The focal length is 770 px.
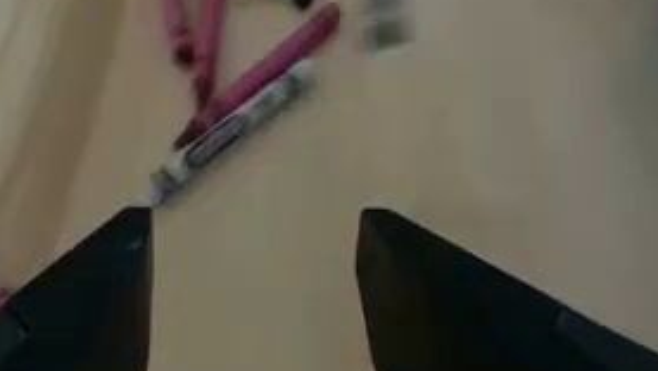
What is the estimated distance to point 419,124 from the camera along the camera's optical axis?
0.891ft

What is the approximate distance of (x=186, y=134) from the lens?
26.2 centimetres

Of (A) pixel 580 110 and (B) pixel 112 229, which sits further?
(A) pixel 580 110

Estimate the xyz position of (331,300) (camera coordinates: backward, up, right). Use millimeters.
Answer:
(-227, -32, 0)

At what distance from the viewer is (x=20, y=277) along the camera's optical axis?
0.752 feet

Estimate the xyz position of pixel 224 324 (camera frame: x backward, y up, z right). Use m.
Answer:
(-0.221, -0.039, -0.030)

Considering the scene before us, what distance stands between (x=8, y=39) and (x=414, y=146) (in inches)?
6.87

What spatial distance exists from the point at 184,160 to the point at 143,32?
8.3 centimetres

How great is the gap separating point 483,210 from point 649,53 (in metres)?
0.098

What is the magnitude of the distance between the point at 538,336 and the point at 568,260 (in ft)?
0.556

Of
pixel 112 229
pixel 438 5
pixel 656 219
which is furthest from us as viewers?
pixel 438 5

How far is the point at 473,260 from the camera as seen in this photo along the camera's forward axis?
0.303ft

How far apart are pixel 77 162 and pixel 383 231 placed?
18.6 cm

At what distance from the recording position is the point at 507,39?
300mm

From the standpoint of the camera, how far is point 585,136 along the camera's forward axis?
268 millimetres

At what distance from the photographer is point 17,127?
273 mm

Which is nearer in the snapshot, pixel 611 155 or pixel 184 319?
pixel 184 319

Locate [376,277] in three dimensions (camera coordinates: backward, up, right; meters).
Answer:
(-0.102, -0.011, 0.005)

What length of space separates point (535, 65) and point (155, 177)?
14.3 centimetres

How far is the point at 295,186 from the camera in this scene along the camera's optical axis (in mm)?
254

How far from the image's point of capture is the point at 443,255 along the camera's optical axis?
93 millimetres

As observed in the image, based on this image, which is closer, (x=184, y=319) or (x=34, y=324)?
(x=34, y=324)

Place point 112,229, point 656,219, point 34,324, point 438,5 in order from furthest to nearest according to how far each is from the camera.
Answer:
point 438,5
point 656,219
point 112,229
point 34,324
